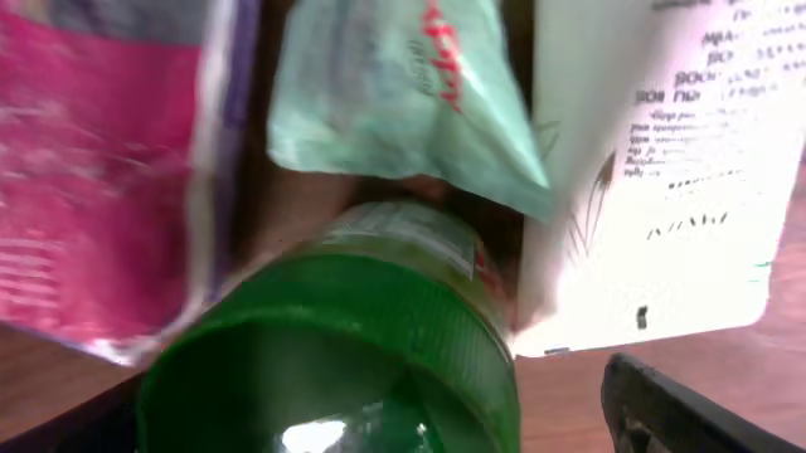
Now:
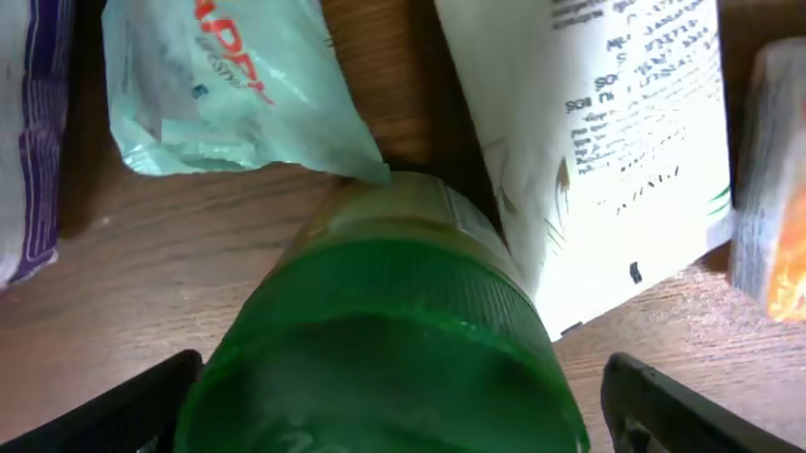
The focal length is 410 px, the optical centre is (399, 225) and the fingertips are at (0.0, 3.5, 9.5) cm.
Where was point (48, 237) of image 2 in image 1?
[224, 270]
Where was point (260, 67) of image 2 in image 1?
[460, 71]
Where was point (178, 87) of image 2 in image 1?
[372, 86]
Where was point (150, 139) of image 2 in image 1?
[326, 135]
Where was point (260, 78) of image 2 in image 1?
[457, 83]
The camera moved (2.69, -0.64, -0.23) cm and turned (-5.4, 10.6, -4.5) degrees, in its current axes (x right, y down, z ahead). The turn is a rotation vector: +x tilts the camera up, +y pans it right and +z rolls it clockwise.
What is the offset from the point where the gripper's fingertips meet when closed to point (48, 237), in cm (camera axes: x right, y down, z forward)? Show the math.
Same point in image 1: (224, 270)
Lens distortion: small
Corrected for the turn = (224, 270) rotated by (5.4, -10.6, 4.5) degrees = (125, 215)
Disparity in x = 125 − 48 = 77 px
Pixels from centre = 125 − 399 = -274 px
Depth = (focal length × move right − pixels from centre × move ahead) / disparity = (410 × 2.69 − (-274) × (-0.23)) / 77 = (1102.9 − 63.02) / 77 = 1039.88 / 77 = 13.5 cm
Right of the camera = (x − centre x) × depth / focal length = (48 − 399) × 13.5 / 410 = -11.6 cm
Down from the camera = (y − centre y) × depth / focal length = (237 − 225) × 13.5 / 410 = 0.4 cm
Offset = (right, down, depth) − fingertips = (-11.6, 0.4, 13.5) − (0.0, 3.5, 9.5) = (-11.6, -3.1, 4.0) cm
Between the fingers? no
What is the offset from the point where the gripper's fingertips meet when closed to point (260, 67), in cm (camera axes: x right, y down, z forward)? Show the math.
Same point in image 1: (460, 71)
Lens distortion: small
Corrected for the turn = (460, 71) rotated by (5.4, -10.6, 4.5) degrees = (398, 30)
Disparity in x = 398 − 260 = 138 px
Pixels from centre = 398 − 399 = -1 px
Depth = (focal length × move right − pixels from centre × move ahead) / disparity = (410 × 2.69 − (-1) × (-0.23)) / 138 = (1102.9 − 0.23) / 138 = 1102.67 / 138 = 8.0 cm
Right of the camera = (x − centre x) × depth / focal length = (260 − 399) × 8.0 / 410 = -2.7 cm
Down from the camera = (y − centre y) × depth / focal length = (67 − 225) × 8.0 / 410 = -3.1 cm
Offset = (right, down, depth) − fingertips = (-2.7, -3.1, 8.0) − (0.0, 3.5, 9.5) = (-2.7, -6.6, -1.5) cm
Between the fingers? no
